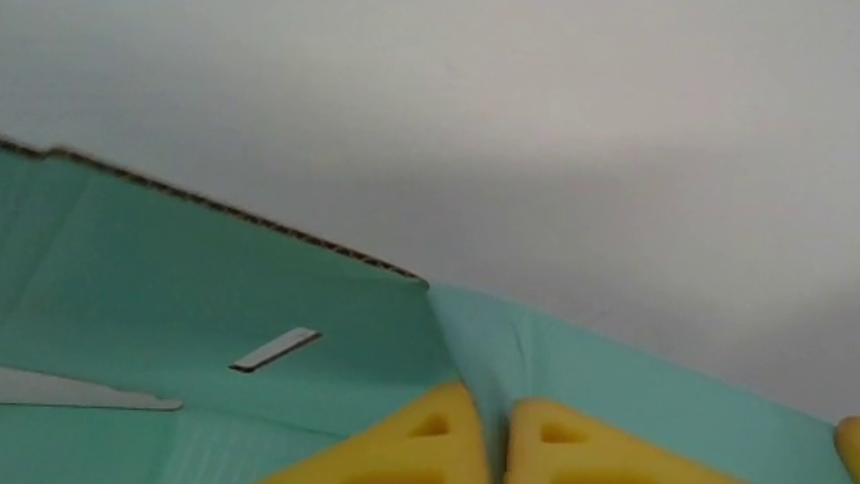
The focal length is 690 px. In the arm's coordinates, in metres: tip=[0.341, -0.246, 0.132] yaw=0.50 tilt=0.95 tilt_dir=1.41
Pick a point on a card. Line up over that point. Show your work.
Card: pixel (157, 335)
Where the gripper would land: (240, 390)
Error right in the picture: about -0.022 m
Error up in the picture: about 0.014 m
Picture right, in the arm's axes = (cos(yaw), sin(yaw)) = (cos(0.50), sin(0.50)) = (0.878, 0.479)
Picture up, in the arm's axes = (-sin(yaw), cos(yaw)) = (-0.479, 0.878)
Move = error right * picture right + error up * picture up = -0.022 * (0.878, 0.479) + 0.014 * (-0.479, 0.878) = (-0.026, 0.002) m
Goal = tip + move = (0.341, -0.246) + (-0.026, 0.002) = (0.315, -0.244) m
Length of the move = sqrt((-0.026)^2 + 0.002^2) = 0.026 m
Already lined up (within 0.02 m)? 0.026 >= 0.02, so no
